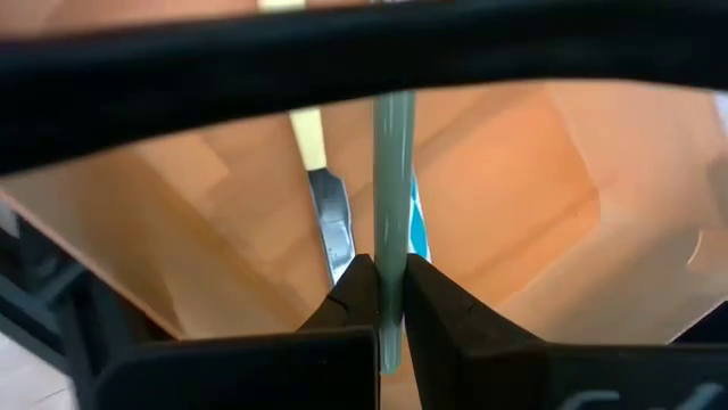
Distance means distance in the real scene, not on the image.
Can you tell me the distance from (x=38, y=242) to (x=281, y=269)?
0.305 ft

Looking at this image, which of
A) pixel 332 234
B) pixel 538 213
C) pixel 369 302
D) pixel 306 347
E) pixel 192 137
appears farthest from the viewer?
pixel 538 213

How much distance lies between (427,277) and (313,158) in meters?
0.092

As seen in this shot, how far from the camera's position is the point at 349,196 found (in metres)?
0.174

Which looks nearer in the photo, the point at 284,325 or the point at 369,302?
the point at 369,302

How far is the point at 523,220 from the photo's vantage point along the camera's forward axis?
0.200 metres

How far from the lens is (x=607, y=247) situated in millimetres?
212

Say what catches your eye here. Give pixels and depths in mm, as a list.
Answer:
- yellow-handled knife [305, 140]: 159 mm

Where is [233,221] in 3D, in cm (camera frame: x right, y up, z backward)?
(-6.0, -0.6, -16.5)

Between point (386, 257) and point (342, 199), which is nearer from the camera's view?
point (386, 257)

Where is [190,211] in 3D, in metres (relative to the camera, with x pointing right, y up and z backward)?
(-0.077, -0.001, -0.161)

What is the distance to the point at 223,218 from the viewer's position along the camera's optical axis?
0.165 m

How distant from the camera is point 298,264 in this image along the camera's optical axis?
0.576 ft

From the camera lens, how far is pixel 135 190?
5.44 inches

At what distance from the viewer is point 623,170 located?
203mm

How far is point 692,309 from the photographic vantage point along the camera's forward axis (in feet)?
0.506

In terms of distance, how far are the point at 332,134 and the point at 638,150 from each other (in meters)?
0.167

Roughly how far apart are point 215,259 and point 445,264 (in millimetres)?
114
